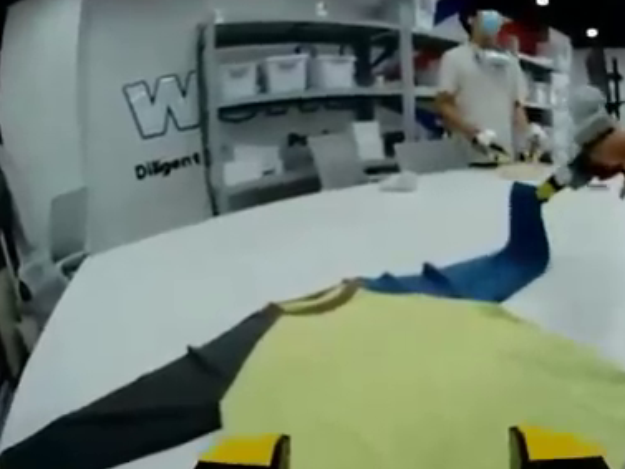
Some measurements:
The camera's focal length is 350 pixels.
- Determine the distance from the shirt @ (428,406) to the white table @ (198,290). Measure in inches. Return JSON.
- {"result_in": 17.6}
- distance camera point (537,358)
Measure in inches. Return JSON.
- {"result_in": 11.2}
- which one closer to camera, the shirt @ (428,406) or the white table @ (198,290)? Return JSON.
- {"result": "shirt"}
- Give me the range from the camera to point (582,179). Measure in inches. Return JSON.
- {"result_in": 15.3}
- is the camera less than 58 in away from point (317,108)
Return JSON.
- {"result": false}
